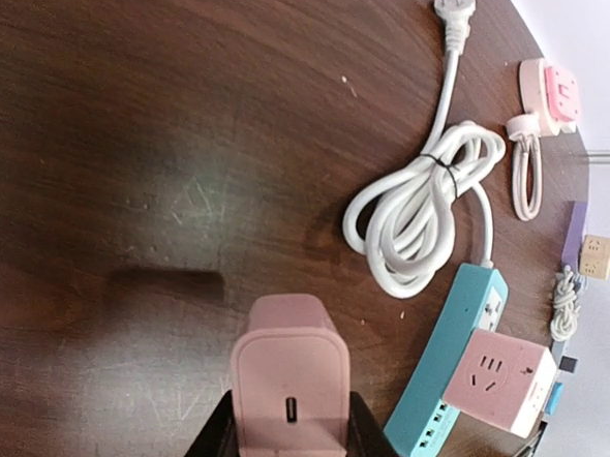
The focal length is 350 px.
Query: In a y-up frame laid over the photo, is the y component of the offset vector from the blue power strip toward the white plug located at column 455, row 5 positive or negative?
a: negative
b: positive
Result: b
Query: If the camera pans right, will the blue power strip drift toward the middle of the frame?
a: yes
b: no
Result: a
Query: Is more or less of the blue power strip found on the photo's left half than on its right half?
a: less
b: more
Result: a
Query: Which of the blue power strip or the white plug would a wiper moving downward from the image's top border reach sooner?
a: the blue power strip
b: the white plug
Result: b
